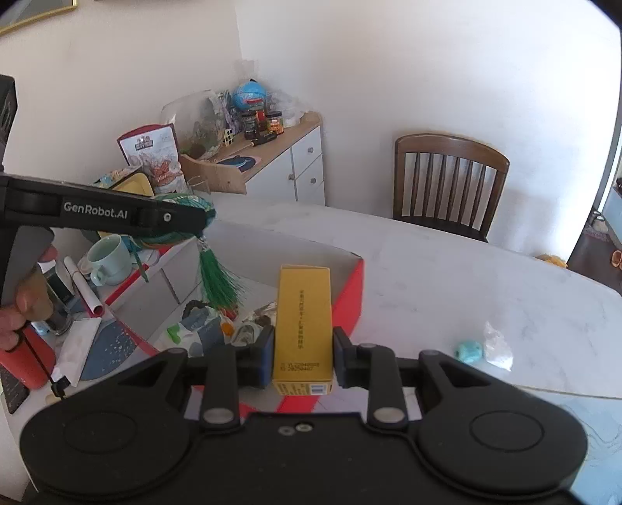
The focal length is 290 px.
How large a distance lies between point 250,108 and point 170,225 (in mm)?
1037

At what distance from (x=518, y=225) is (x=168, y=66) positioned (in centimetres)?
152.8

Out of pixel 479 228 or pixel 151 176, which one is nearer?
pixel 151 176

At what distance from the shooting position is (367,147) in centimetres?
113.0

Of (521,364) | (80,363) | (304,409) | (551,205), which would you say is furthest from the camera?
(551,205)

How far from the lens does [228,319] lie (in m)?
0.38

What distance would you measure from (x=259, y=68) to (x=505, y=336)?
1289 millimetres

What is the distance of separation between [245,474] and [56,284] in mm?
642

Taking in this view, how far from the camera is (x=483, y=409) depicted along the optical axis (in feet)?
0.17

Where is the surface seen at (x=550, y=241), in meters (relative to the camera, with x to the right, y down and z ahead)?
(1.149, -0.113, 0.996)

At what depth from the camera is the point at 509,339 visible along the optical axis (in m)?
0.34

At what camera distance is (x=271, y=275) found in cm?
45.0

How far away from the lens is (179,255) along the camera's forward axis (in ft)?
1.40

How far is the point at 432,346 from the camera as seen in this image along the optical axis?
35.9cm

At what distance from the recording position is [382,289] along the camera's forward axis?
444 mm

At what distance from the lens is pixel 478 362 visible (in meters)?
0.33

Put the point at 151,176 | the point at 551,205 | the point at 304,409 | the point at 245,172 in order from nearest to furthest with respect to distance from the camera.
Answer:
the point at 304,409 → the point at 151,176 → the point at 245,172 → the point at 551,205

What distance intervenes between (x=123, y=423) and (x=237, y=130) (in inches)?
47.45

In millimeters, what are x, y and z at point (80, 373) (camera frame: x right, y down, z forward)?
(-373, 179, 348)

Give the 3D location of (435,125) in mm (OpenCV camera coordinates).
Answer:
(505, -541, 946)

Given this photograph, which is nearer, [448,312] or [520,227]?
[448,312]

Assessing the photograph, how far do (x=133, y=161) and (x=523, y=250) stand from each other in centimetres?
156.6

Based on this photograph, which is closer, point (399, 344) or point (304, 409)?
point (304, 409)
